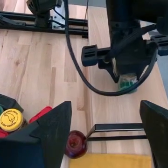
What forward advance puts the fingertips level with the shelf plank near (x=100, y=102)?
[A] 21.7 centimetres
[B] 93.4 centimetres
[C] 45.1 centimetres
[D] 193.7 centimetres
A

